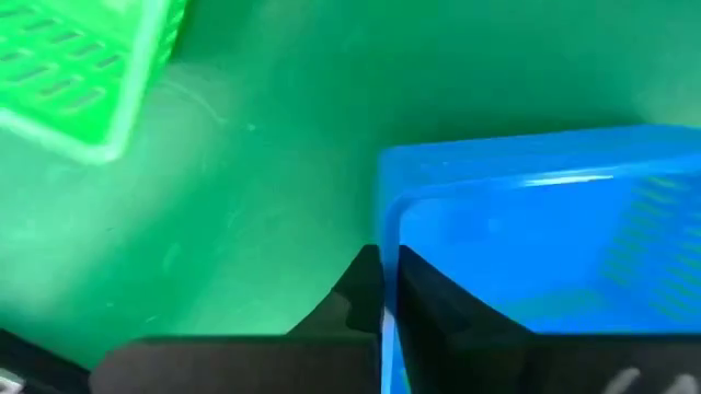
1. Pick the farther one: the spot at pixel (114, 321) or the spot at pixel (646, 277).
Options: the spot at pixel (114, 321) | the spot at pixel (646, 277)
the spot at pixel (114, 321)
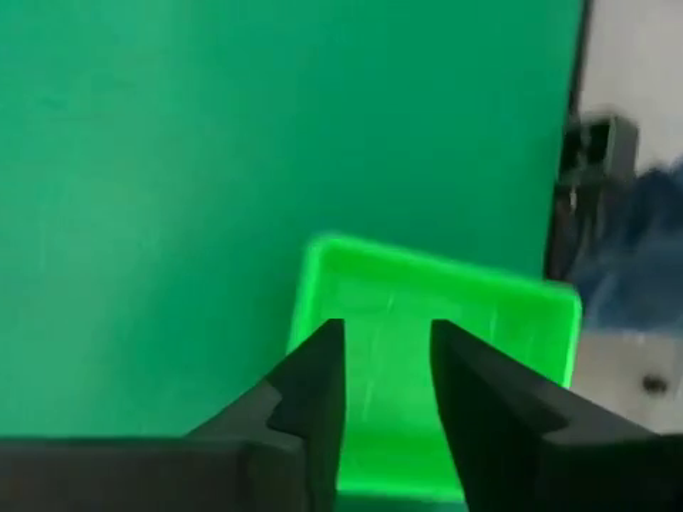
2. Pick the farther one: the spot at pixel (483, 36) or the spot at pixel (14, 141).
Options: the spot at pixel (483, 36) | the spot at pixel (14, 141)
the spot at pixel (483, 36)
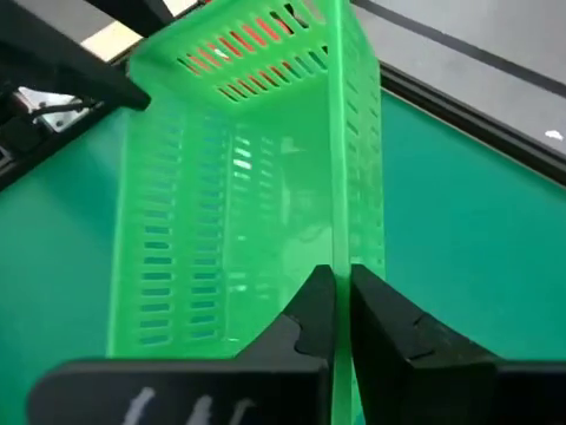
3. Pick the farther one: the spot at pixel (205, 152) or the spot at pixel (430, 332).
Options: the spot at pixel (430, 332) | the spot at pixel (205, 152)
the spot at pixel (205, 152)
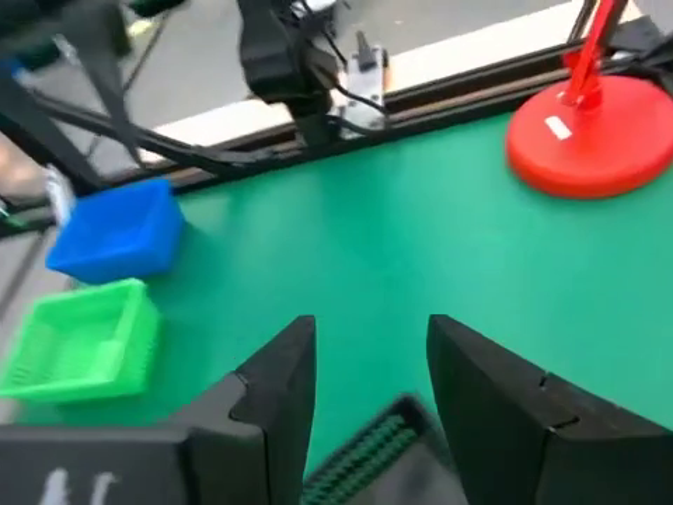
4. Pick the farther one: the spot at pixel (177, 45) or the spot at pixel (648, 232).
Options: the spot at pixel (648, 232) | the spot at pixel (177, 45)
the spot at pixel (177, 45)
